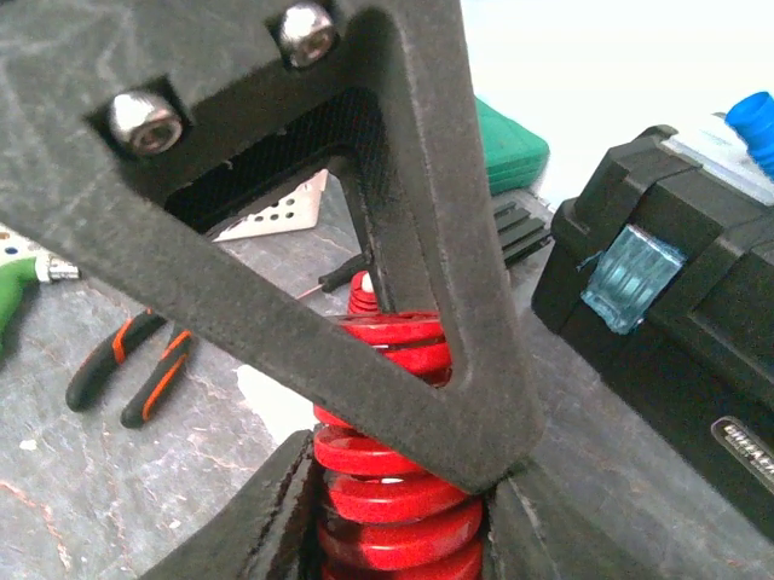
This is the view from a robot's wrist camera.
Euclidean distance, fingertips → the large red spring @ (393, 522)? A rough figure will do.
roughly 0.02 meters
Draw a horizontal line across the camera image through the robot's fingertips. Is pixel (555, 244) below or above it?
above
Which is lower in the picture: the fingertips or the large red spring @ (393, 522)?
the large red spring @ (393, 522)
